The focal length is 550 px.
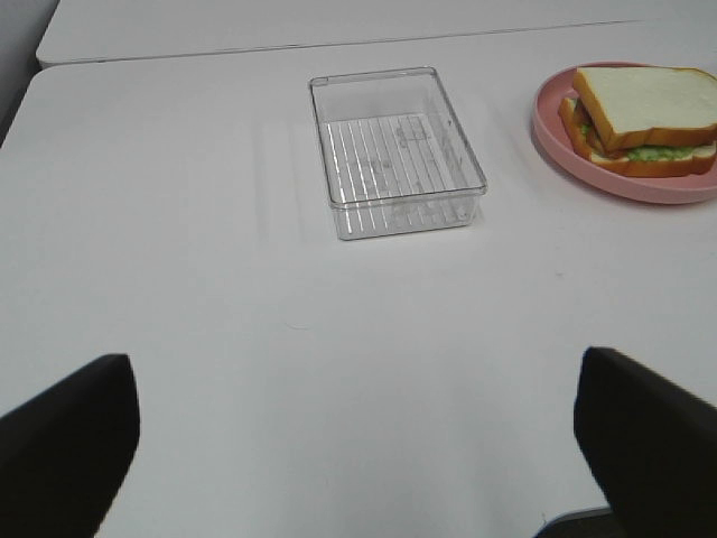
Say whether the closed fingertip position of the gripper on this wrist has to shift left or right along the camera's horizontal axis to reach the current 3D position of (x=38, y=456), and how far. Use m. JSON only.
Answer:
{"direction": "left", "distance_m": 0.049}

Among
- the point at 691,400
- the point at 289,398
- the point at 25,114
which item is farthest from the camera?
the point at 25,114

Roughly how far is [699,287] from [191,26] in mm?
649

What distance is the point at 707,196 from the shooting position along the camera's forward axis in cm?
48.9

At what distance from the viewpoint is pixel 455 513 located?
332 mm

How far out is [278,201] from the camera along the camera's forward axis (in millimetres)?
514

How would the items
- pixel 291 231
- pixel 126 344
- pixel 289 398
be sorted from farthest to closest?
1. pixel 291 231
2. pixel 126 344
3. pixel 289 398

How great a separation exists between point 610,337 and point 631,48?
0.440m

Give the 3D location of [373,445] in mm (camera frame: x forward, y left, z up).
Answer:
(359, -11, -130)

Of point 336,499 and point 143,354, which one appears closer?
point 336,499

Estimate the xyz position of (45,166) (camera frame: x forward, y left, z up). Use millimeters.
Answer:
(545, 304, 76)

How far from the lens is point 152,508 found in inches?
13.18

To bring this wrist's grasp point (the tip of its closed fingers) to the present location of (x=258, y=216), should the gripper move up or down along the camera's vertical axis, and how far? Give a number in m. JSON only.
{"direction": "up", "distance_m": 0.057}

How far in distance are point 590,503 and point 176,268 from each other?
0.344 m

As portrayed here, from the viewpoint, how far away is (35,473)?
0.084 metres

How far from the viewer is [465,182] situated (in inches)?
19.63

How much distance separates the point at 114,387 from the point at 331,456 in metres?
0.270

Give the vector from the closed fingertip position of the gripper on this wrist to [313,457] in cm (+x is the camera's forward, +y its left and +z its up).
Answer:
(23.4, 2.8, -10.4)

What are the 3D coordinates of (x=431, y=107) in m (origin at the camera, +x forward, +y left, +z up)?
(0.580, -0.079, 0.144)

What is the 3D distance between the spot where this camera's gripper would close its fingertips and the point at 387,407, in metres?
0.269

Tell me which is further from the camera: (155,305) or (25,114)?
(25,114)

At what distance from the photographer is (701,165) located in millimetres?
521

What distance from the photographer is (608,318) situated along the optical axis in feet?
1.393

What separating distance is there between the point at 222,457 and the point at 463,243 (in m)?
0.256

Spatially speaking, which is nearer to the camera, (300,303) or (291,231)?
(300,303)

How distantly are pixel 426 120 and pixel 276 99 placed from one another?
170 mm

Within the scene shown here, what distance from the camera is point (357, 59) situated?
0.675 metres
